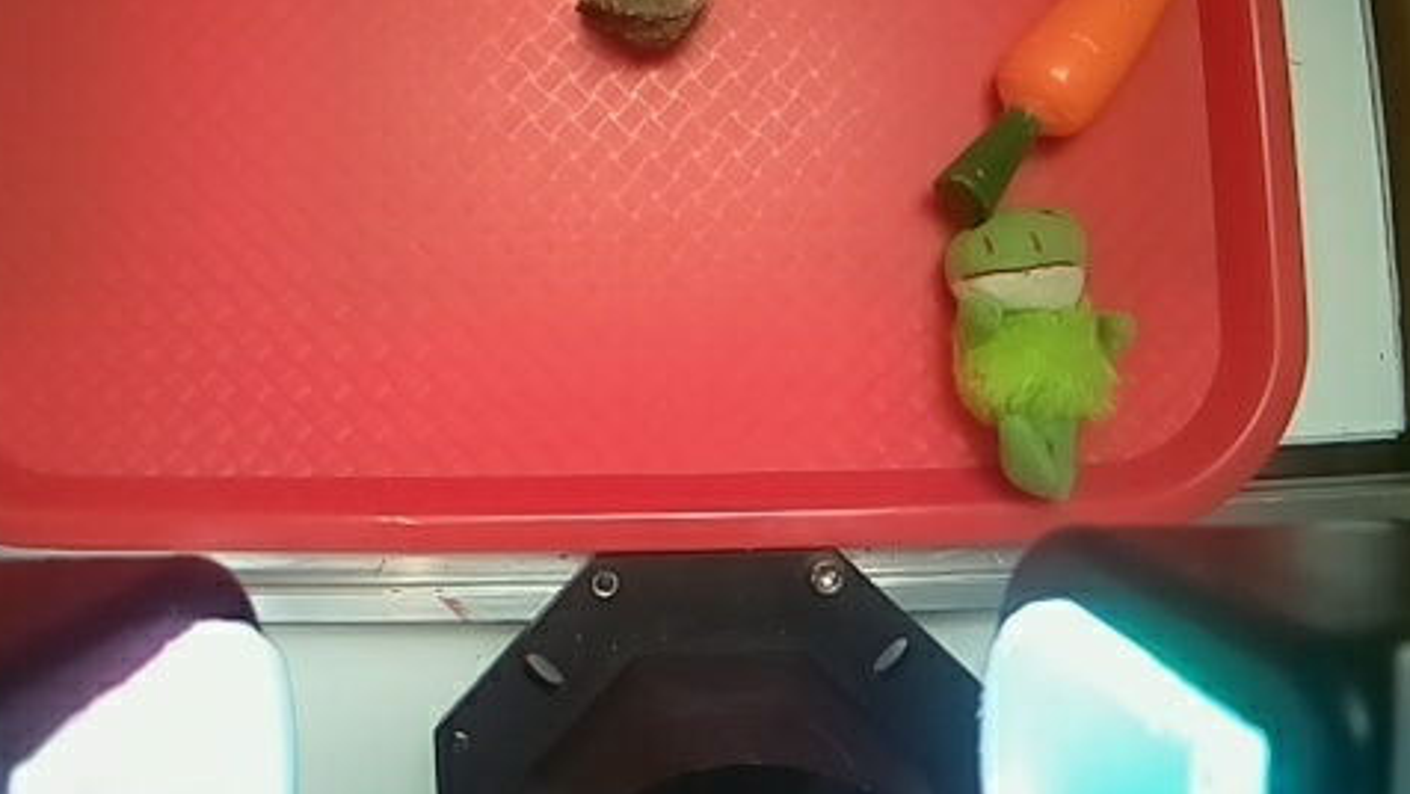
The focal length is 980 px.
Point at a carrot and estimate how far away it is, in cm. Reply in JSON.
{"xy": [1088, 45], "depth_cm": 27.3}
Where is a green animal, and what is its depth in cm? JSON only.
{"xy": [1035, 342], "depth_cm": 24.5}
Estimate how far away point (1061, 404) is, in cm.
24.0
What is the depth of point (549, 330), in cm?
29.1
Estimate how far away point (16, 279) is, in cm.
29.6
